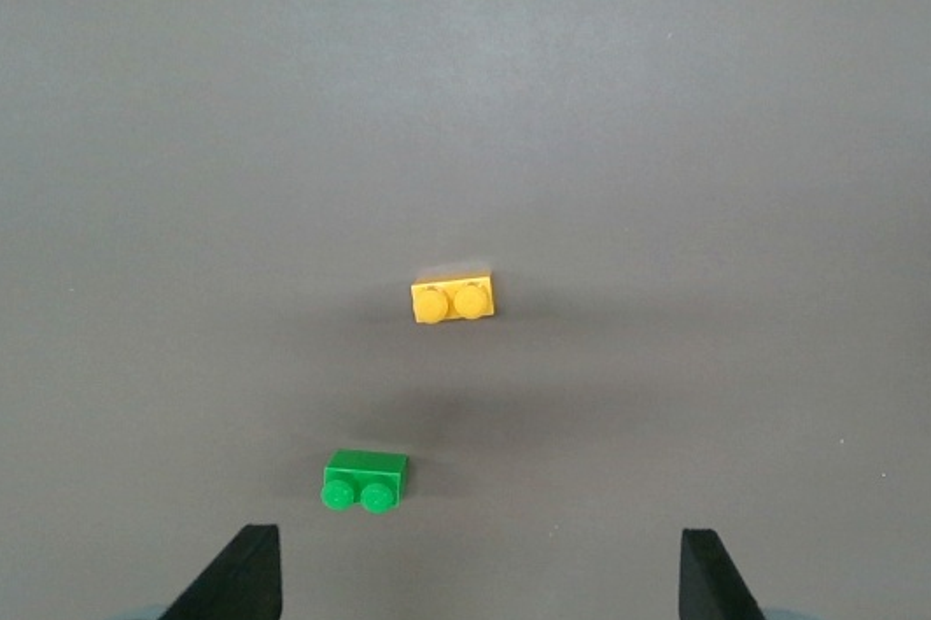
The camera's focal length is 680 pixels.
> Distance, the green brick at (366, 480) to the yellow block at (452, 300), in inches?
6.6
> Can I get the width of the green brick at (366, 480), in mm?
65
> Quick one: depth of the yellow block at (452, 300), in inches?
20.9
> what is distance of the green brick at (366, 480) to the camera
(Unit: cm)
55.8
